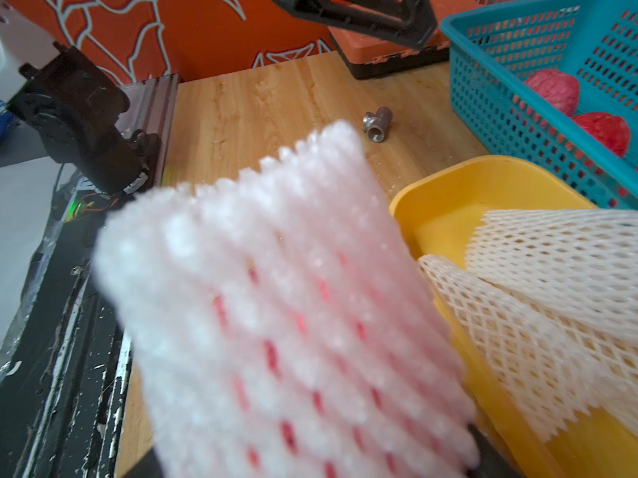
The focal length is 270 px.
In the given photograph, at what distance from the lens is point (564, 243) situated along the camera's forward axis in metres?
0.178

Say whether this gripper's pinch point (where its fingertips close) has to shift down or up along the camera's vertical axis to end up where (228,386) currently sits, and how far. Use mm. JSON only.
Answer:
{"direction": "up", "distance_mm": 21}

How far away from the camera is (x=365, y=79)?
0.486 meters

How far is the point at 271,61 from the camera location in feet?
1.891

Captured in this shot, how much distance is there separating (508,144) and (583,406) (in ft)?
0.835

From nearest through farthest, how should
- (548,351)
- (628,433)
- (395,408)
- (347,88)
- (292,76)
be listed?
(395,408), (548,351), (628,433), (347,88), (292,76)

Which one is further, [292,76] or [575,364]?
[292,76]

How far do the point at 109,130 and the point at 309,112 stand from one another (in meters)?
0.276

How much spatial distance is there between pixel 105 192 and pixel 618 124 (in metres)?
0.604

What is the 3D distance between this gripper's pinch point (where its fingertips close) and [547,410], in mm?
155

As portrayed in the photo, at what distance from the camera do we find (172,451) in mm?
56

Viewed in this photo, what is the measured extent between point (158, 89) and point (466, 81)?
559 mm

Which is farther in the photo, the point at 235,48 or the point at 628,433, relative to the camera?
the point at 235,48

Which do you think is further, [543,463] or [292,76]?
[292,76]

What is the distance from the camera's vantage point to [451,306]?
0.203m

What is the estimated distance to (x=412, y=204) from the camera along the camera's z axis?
262mm

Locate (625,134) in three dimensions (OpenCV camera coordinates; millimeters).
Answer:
(314, -100, 268)

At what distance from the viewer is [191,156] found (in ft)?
1.353

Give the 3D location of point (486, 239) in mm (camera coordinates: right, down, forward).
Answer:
(143, 0, 227)

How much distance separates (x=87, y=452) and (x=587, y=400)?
0.354 metres

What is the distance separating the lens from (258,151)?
0.403 m

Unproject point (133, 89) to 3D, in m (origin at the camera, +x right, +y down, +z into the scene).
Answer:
(-0.377, -0.286, 0.544)

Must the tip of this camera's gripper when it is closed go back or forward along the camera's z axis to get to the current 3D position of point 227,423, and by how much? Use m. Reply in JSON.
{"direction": "back", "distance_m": 0.043}

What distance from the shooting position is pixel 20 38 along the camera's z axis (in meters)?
0.241

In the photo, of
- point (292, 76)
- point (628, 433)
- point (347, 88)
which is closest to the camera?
point (628, 433)

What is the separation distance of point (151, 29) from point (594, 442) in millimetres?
778

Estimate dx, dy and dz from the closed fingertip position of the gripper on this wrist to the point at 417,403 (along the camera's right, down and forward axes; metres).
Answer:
(0.021, -0.014, -0.035)
